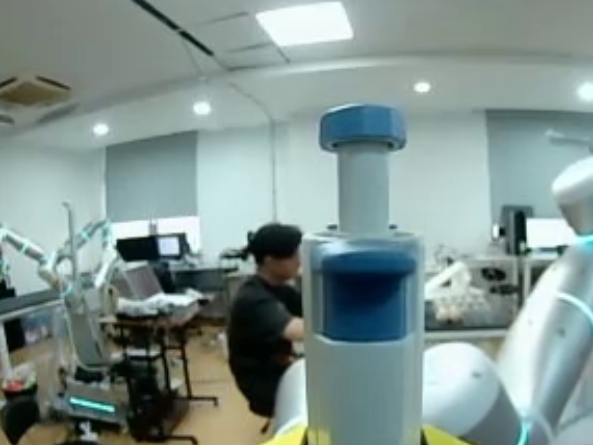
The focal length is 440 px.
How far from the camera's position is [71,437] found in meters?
2.225

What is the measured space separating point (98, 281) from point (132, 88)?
6.815 ft

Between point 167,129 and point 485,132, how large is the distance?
13.045 ft

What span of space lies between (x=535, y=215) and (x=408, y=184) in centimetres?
163.1

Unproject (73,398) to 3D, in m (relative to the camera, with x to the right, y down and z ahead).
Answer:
(-1.470, 1.068, 2.425)

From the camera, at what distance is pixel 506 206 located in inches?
193.38

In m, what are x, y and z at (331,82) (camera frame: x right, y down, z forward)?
(0.312, -1.363, 4.130)

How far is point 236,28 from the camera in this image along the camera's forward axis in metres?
3.025

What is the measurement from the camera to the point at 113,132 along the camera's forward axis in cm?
522.4

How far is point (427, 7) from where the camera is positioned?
2701 millimetres

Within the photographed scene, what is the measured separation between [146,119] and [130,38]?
6.623 feet

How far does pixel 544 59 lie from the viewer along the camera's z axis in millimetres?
3261

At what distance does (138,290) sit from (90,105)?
8.684ft

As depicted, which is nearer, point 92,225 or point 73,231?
point 73,231

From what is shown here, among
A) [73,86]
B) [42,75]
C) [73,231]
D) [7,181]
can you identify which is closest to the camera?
[73,231]

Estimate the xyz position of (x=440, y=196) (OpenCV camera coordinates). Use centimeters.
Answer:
(169.9, -32.7, 508.1)

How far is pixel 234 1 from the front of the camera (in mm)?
2604

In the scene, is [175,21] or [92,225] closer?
[175,21]

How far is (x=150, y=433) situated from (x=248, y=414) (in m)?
0.663

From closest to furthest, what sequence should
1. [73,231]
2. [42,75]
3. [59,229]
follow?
1. [73,231]
2. [42,75]
3. [59,229]

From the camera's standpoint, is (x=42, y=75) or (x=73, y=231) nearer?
(x=73, y=231)

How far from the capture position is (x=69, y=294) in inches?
103.52

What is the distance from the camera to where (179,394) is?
115.57 inches
